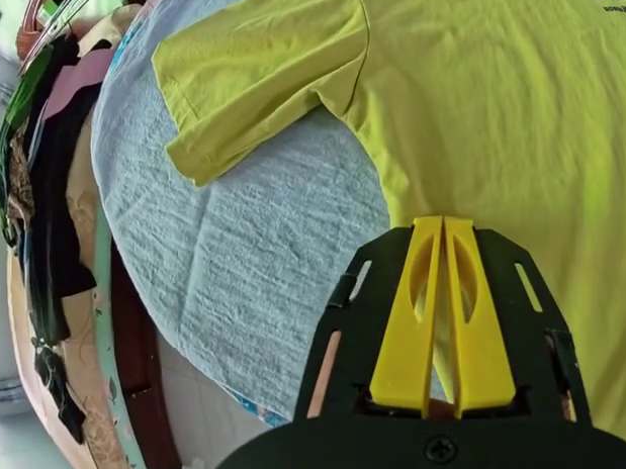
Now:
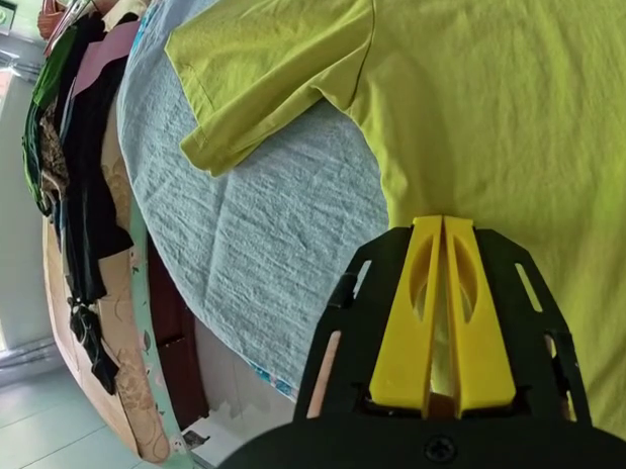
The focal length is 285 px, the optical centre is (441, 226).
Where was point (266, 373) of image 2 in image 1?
[253, 404]
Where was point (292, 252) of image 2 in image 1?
[283, 263]
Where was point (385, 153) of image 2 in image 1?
[385, 153]
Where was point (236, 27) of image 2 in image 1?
[227, 41]
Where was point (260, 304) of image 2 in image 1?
[245, 325]
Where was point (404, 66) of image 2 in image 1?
[397, 77]
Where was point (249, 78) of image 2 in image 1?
[238, 88]
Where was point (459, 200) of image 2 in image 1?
[458, 200]
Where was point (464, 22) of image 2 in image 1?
[450, 41]
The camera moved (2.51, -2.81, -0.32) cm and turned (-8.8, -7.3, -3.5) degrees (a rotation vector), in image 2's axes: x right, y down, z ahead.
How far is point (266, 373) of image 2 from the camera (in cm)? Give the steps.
In image 1: (253, 404)
Lens distortion: too large to triangulate
Depth ≈ 19.7 cm
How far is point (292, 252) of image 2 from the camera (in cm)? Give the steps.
In image 1: (283, 263)
Lens distortion: too large to triangulate
Depth ≈ 19.7 cm
